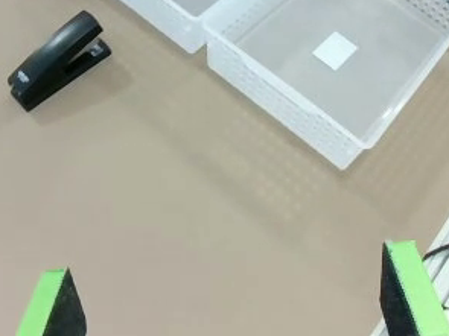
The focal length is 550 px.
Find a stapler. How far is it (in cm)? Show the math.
Pixel: (60, 58)
Opposite edges: (11, 95), (101, 28)
Apparent size = sqrt((101 - 11)**2 + (95 - 28)**2) = 112 px
Physical size ~ 11.9 cm
Depth = focal length * physical size / apparent size = 550 * 11.9 / 112 = 58.4 cm
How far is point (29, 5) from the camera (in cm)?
65.6
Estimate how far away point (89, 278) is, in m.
0.49
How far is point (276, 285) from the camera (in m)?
0.50
